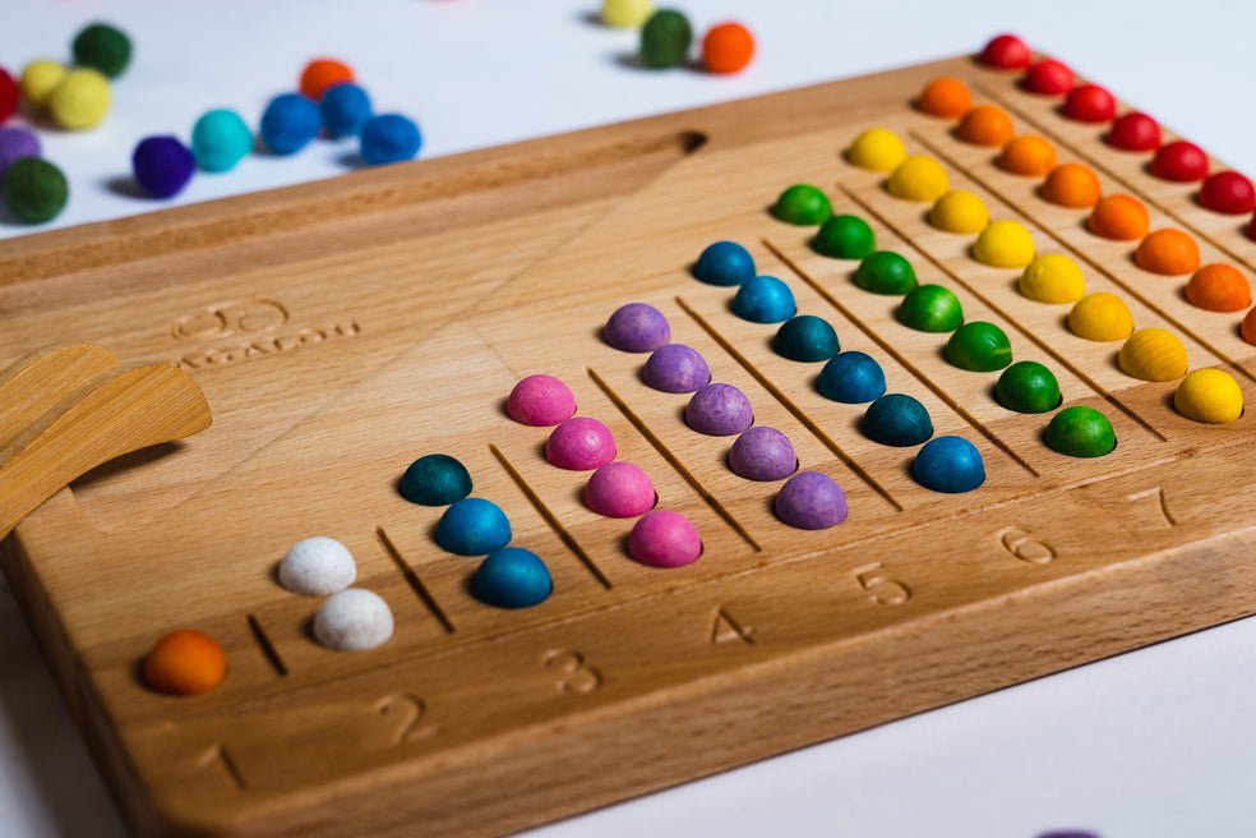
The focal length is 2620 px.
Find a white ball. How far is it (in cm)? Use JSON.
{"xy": [354, 621], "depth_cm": 49.6}
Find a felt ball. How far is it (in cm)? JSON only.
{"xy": [185, 663], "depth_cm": 48.4}
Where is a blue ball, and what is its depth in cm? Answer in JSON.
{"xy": [512, 579], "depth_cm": 50.7}
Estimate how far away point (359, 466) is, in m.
0.55
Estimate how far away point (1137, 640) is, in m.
0.53
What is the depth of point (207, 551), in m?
0.53
